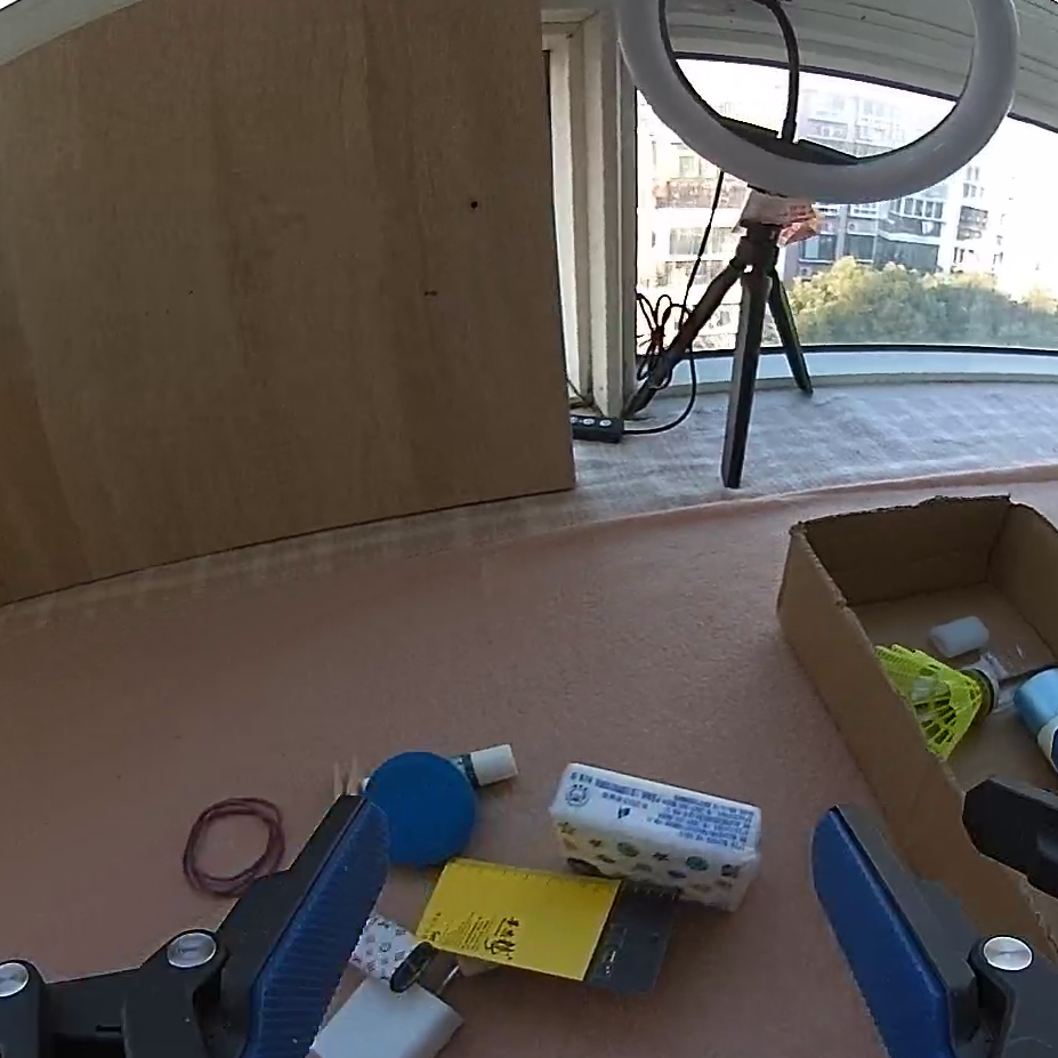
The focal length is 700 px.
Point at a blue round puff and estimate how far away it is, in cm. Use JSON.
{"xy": [423, 810], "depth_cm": 28.2}
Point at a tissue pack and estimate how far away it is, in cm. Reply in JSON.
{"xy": [655, 836], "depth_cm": 23.7}
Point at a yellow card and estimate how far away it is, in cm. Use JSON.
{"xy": [516, 919], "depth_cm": 24.5}
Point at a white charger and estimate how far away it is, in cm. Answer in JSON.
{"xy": [389, 1040], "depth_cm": 20.7}
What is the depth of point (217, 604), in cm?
41.6
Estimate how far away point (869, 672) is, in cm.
28.7
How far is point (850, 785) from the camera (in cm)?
30.8
